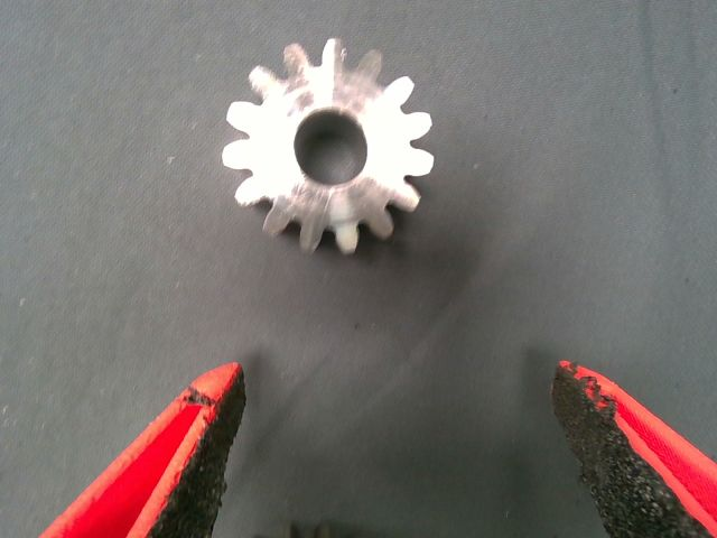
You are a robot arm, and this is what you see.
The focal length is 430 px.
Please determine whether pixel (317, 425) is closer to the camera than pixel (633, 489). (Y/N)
N
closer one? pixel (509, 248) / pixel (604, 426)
pixel (604, 426)
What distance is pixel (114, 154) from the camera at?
0.103m
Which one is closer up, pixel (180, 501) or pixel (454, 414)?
pixel (180, 501)
